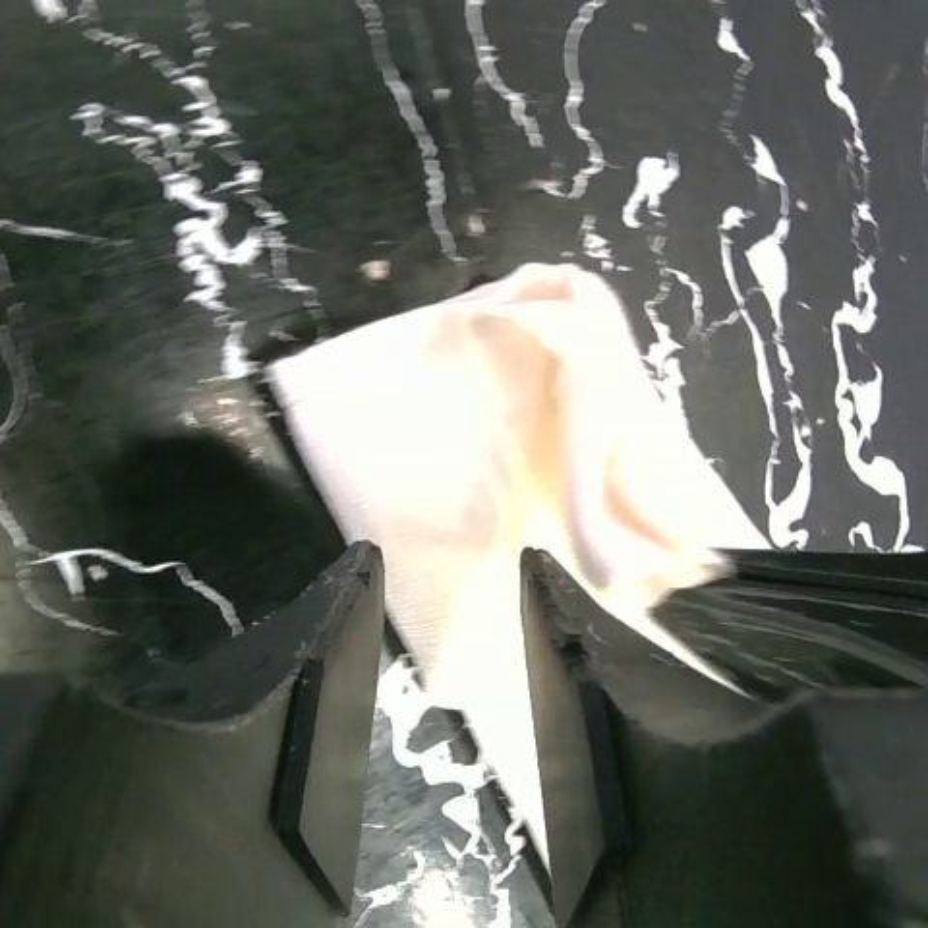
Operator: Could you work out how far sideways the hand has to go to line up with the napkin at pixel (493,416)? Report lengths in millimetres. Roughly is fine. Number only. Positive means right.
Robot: +8
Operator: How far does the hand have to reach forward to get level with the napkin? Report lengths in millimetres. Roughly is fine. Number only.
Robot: 38
